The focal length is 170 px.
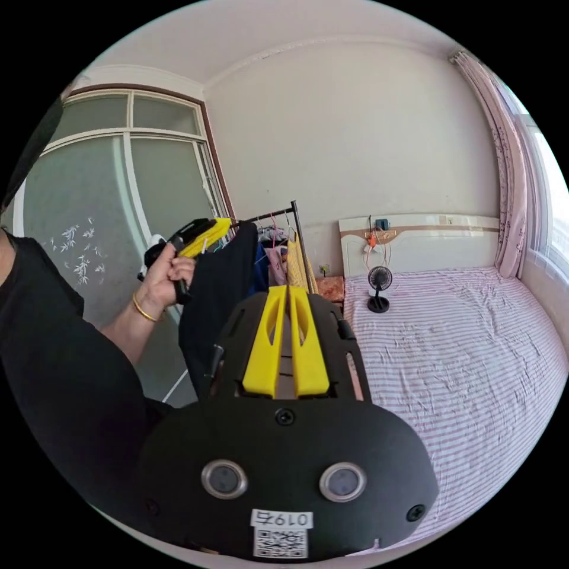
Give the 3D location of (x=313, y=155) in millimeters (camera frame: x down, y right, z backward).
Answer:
(-1486, 307, -1485)

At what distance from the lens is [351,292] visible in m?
1.713

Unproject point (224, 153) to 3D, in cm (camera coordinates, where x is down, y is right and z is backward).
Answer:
(-184.2, -83.3, -171.3)

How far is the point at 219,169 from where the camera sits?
183.5cm

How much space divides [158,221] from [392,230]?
7.466 ft

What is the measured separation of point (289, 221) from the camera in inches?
77.63

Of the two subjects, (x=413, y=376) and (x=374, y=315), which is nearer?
(x=413, y=376)

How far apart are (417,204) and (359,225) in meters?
0.739

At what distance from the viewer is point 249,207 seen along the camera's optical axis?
2.031 metres

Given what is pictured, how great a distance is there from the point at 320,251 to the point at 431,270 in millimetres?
1404

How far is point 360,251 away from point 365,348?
1.133 m

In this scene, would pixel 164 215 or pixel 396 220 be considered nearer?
pixel 164 215

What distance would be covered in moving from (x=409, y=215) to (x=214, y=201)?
234.1 cm

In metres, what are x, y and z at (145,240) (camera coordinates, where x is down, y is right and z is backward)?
(-0.338, -0.967, -0.876)

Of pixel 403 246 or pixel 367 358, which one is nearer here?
pixel 367 358

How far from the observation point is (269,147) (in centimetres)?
155.1

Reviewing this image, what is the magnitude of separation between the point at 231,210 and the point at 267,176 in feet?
2.243

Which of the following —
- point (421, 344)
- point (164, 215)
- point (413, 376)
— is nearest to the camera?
point (413, 376)

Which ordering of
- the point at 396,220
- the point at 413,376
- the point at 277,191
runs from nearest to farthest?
the point at 413,376 < the point at 396,220 < the point at 277,191

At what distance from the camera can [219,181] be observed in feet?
6.191

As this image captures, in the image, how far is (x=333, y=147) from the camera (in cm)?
137.7

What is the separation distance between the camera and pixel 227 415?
0.044m

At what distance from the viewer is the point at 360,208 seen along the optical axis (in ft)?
5.313
